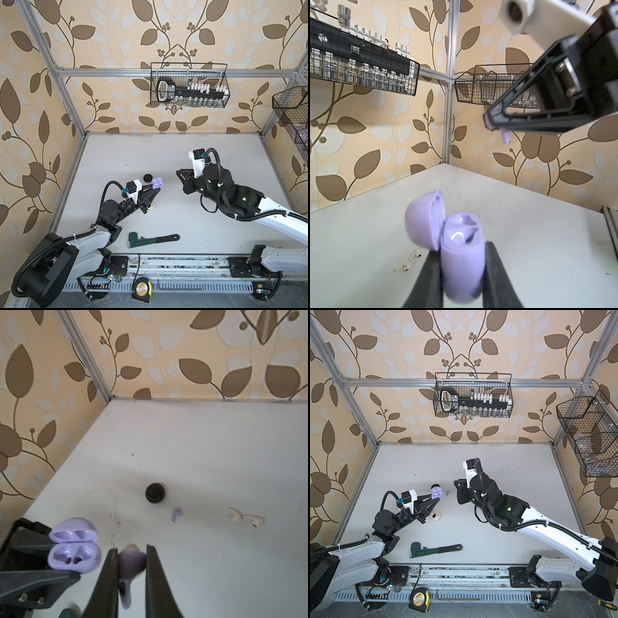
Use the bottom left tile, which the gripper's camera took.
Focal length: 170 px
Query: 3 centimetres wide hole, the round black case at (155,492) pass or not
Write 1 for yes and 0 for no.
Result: 0
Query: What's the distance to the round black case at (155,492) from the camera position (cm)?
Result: 42 centimetres
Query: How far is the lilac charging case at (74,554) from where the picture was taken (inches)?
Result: 6 inches
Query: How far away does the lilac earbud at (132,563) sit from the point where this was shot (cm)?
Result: 9 centimetres
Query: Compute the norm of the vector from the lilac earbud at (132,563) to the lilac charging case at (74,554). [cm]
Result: 10 centimetres
